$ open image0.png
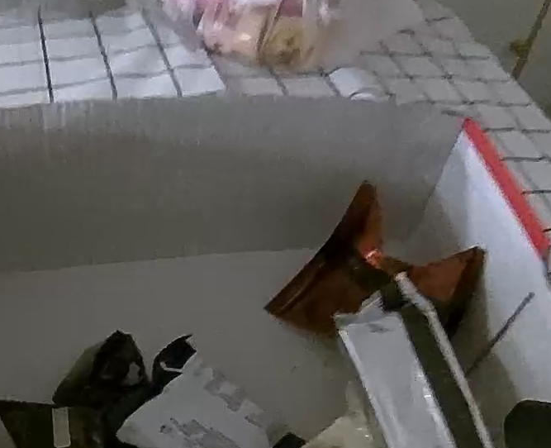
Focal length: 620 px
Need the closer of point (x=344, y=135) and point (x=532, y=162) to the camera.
That's point (x=344, y=135).
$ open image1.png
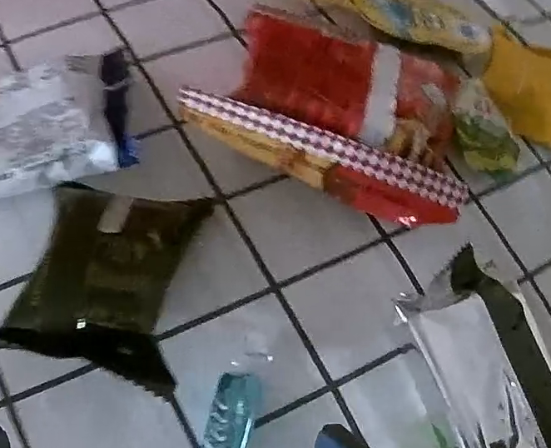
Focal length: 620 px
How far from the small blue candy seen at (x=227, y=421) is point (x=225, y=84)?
Roughly 140 millimeters.
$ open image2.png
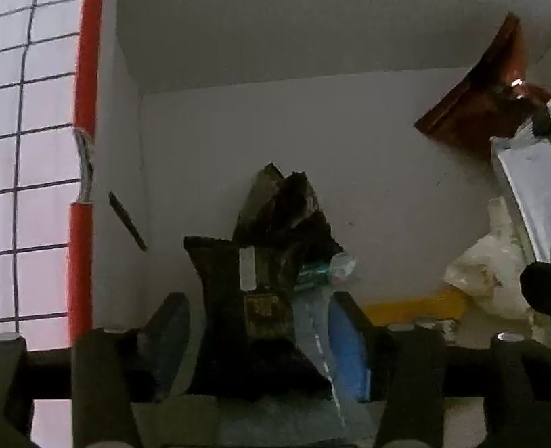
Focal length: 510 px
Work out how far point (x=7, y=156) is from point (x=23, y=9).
Somewhere around 128 millimeters.
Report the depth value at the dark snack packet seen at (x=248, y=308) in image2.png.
That's 193 millimeters.
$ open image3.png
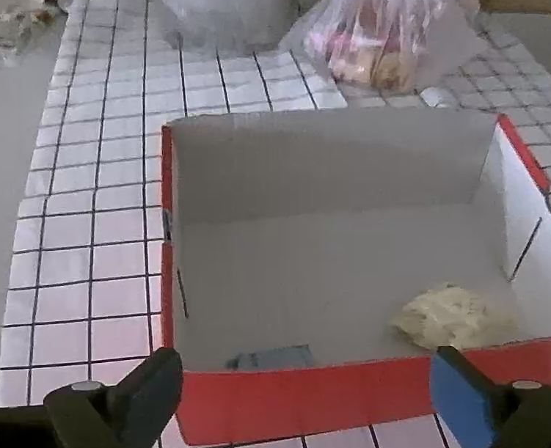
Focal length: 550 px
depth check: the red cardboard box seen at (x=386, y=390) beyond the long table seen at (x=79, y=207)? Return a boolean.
false
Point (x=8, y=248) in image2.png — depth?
Its depth is about 255 millimeters.
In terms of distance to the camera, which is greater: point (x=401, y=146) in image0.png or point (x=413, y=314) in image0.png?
Probably point (x=401, y=146) in image0.png.
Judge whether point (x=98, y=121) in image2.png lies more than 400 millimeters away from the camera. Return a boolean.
false
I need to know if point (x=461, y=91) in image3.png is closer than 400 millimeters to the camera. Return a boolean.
false
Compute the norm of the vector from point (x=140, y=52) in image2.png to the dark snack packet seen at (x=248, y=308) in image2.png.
It's about 150 millimeters.
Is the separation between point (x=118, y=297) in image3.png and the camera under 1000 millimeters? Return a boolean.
true
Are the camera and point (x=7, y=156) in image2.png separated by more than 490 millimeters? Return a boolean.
false
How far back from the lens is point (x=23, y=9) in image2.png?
I'd say 317 millimeters.
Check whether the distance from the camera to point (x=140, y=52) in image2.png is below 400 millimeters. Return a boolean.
true
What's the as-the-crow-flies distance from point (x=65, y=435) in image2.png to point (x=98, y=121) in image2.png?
I'd say 157 millimeters.
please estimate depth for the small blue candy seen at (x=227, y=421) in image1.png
Maybe 174 millimeters.
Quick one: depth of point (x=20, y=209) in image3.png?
Depth: 480 millimeters.
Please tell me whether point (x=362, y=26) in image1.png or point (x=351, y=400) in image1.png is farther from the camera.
Point (x=362, y=26) in image1.png, by depth.
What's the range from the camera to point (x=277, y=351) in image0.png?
I'd say 324 millimeters.
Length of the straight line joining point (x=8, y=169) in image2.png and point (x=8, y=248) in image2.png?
About 51 millimeters.
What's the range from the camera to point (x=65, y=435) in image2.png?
Looks like 222 millimeters.
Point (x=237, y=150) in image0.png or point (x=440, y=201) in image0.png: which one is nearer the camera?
Should be point (x=237, y=150) in image0.png.
